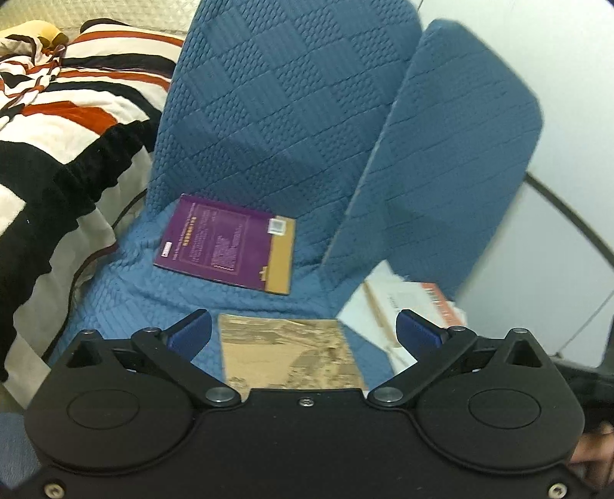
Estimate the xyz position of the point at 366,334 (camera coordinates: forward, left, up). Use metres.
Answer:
(0.458, -0.097, -0.143)

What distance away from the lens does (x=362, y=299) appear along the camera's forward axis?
0.516 m

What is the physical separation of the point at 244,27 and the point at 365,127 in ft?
0.833

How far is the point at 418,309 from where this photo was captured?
522mm

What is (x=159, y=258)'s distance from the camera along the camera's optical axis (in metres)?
0.403

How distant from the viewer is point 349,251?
0.503 meters

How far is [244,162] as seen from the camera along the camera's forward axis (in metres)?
0.460

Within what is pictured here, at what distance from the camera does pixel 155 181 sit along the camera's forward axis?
447 mm

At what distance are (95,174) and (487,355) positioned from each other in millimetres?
448

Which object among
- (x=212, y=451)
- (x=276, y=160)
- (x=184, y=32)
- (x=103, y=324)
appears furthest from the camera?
(x=184, y=32)

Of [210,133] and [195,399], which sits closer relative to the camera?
[195,399]

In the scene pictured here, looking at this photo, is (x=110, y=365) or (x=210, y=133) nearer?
(x=110, y=365)

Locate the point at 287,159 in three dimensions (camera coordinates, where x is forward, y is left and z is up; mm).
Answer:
(461, 32, 141)

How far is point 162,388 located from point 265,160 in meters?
0.440

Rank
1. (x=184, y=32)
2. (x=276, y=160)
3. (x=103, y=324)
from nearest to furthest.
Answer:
(x=103, y=324), (x=276, y=160), (x=184, y=32)

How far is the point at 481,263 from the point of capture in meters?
0.656

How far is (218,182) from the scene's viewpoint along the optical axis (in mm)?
482

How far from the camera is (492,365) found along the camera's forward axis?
0.069 m

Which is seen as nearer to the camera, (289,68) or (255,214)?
(289,68)

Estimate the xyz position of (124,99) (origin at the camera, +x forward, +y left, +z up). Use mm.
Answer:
(457, 376, 303)

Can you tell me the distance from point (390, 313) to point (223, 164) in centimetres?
37.9

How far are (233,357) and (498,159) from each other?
566mm

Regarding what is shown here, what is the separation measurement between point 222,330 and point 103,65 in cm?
100.4
